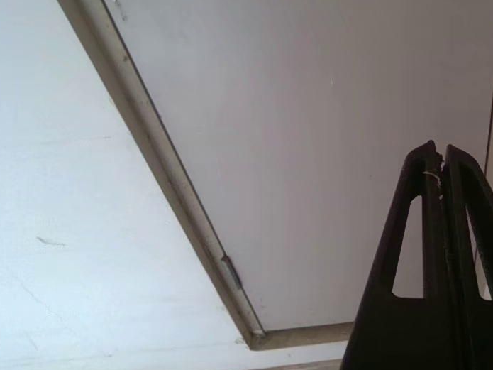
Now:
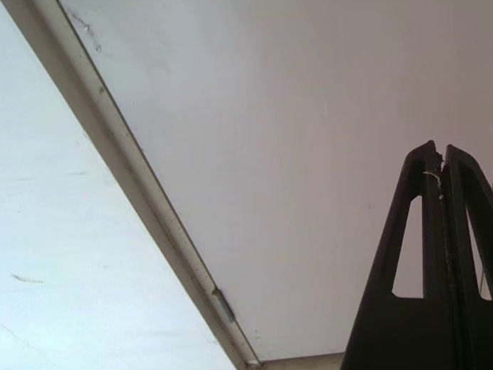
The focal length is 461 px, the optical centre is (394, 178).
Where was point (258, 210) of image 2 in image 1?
[266, 177]
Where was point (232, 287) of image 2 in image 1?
[240, 256]
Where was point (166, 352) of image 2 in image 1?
[176, 318]
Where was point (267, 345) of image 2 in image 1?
[271, 315]
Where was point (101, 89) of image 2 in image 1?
[125, 58]
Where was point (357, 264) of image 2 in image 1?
[359, 233]
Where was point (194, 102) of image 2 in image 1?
[210, 71]
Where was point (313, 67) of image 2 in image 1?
[320, 39]
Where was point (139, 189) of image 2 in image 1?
[156, 155]
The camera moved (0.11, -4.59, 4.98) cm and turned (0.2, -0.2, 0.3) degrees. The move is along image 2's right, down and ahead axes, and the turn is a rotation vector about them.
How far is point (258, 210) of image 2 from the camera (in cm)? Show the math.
Same point in image 1: (266, 177)
Lens distortion: small
Without the rotation = (266, 177) rotated by (-0.2, 0.2, -0.3) degrees = (268, 179)
Shift in y = 179 − 210 = -31 px
Pixels from centre = 179 − 178 = 1 px
Depth = (focal length × move down − pixels from centre × move ahead) ÷ shift = (461 × (-4.59) − 1 × 4.98) ÷ (-31) = (-2115.99 − 4.98) ÷ (-31) = -2120.97 ÷ (-31) = 68.4 cm
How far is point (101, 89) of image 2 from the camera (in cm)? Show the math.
Same point in image 1: (125, 58)
Lens distortion: small
Without the rotation = (125, 58) rotated by (-0.2, 0.2, -0.3) degrees = (127, 61)
Shift in y = 61 − 89 = -28 px
Pixels from centre = 61 − 178 = -117 px
Depth = (focal length × move down − pixels from centre × move ahead) ÷ shift = (461 × (-4.59) − (-117) × 4.98) ÷ (-28) = (-2115.99 − (-582.66)) ÷ (-28) = -1533.33 ÷ (-28) = 54.8 cm
